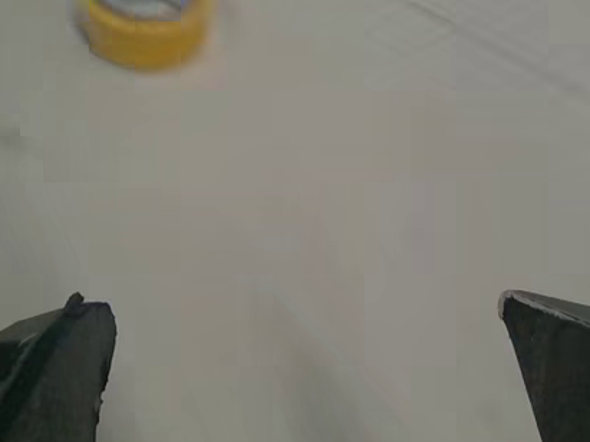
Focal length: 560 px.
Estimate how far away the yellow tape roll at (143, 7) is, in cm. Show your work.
Physical size ≈ 4.7 cm
Edge pixels: (81, 7), (210, 7)
Apparent size = 210 - 81 = 129 px
Distance = focal length × physical size / apparent size = 560 × 4.7 / 129 = 20.4 cm
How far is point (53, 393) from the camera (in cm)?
7.1
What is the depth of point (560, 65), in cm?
23.9
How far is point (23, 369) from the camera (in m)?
0.067
